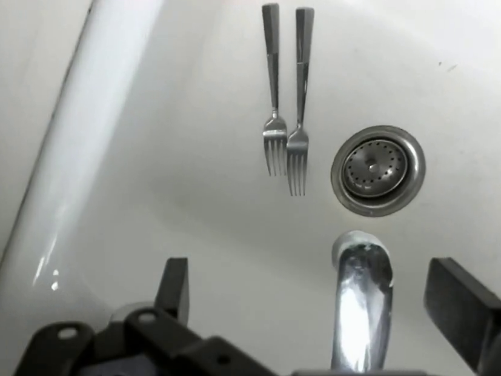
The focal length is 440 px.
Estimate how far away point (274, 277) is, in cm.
58.1
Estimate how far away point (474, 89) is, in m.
0.509
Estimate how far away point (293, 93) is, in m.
0.512
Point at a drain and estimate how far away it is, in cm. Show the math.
Pixel: (378, 168)
Edge pixels: (331, 171), (424, 171)
Apparent size = 424 − 331 = 93 px
True size ≈ 11.3 cm
Distance = focal length × true size / apparent size = 440 × 11.3 / 93 = 53.5 cm
